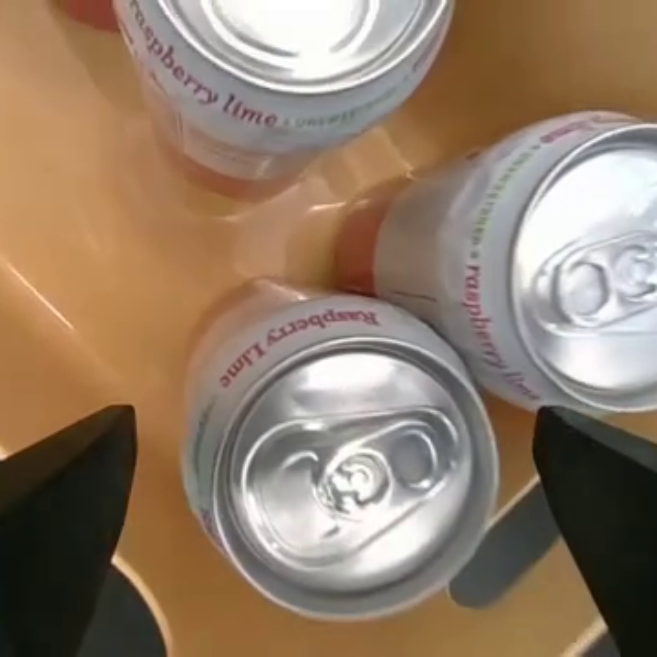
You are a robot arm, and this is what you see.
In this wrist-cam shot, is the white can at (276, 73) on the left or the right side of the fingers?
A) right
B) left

B

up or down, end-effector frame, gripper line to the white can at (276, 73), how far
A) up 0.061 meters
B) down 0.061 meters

A

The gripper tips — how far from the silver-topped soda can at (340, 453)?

0.012 meters

